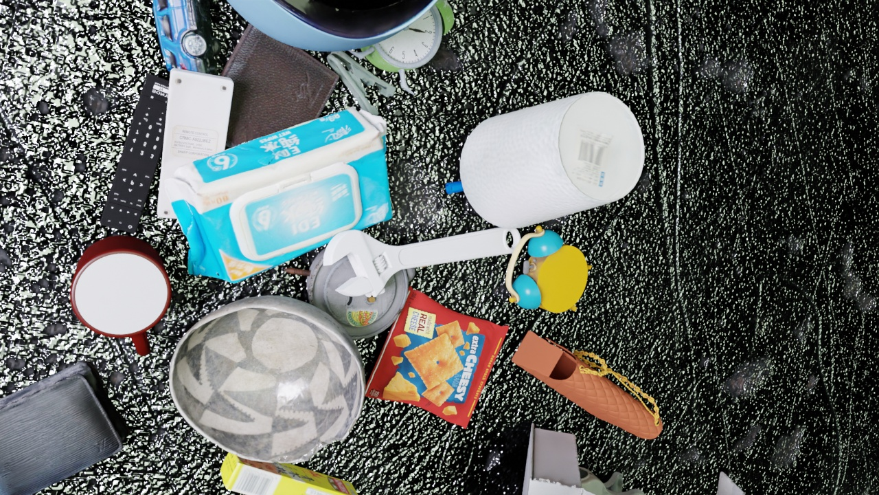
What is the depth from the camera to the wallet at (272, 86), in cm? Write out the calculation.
Edge pixels: (281, 42), (228, 147)
Real size across the line of sight ≈ 11.1 cm
Size in the image = √((281 - 228)² + (147 - 42)²) = 118 px
Focal length ≈ 630 px
Distance from the camera = focal length × real size / size in the image = 630 × 11.1 / 118 = 59.3 cm
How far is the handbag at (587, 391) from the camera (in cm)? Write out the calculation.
Edge pixels: (522, 339), (661, 431)
Real size across the line of sight ≈ 20.7 cm
Size in the image = √((661 - 522)² + (431 - 339)²) = 167 px
Distance from the camera = focal length × real size / size in the image = 630 × 20.7 / 167 = 78.1 cm
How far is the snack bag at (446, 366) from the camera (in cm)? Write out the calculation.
Edge pixels: (418, 290), (375, 398)
Real size across the line of sight ≈ 13.2 cm
Size in the image = √((418 - 375)² + (398 - 290)²) = 116 px
Distance from the camera = focal length × real size / size in the image = 630 × 13.2 / 116 = 71.7 cm
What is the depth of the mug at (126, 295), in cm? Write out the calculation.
Edge pixels: (142, 240), (101, 334)
Real size across the line of sight ≈ 8.9 cm
Size in the image = √((142 - 101)² + (334 - 240)²) = 103 px
Distance from the camera = focal length × real size / size in the image = 630 × 8.9 / 103 = 54.4 cm
